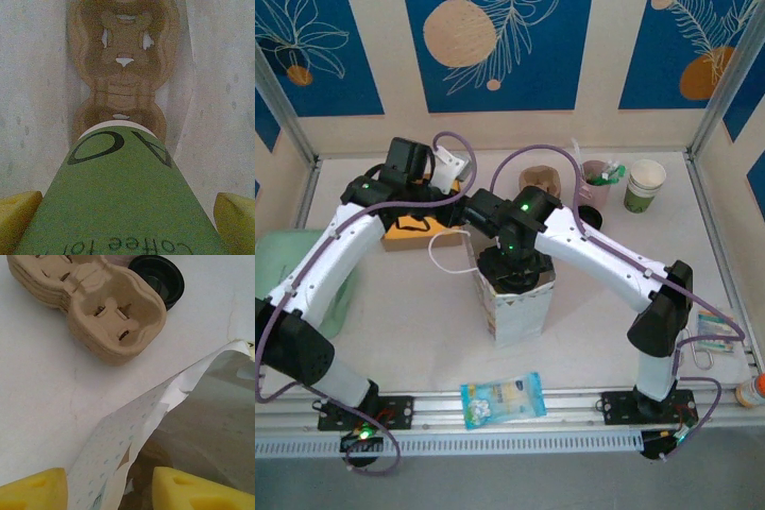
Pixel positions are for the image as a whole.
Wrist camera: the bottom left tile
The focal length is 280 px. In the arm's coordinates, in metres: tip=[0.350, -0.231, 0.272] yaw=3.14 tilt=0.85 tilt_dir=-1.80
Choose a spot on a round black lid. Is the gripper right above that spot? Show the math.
Round black lid: at (159, 277)
Where the gripper would land: (57, 485)
Offset right in the picture ~ 0.139 m
Offset up in the picture ~ 0.300 m
Picture right, in the arm's axes = (cos(yaw), sin(yaw)) = (cos(3.14), sin(3.14)) = (-1.000, 0.002)
Picture up, in the arm's axes = (-sin(yaw), cos(yaw)) = (-0.002, -1.000)
Move = offset right * picture right + offset up * picture up = 0.139 * (-1.000, 0.002) + 0.300 * (-0.002, -1.000) = (-0.140, -0.300) m
Target = tip + move = (0.350, -0.231) + (-0.140, -0.300) = (0.210, -0.531) m
Length of the move = sqrt((-0.140)**2 + (-0.300)**2) = 0.331 m
Lined up (within 0.02 m)? 0.331 >= 0.02, so no
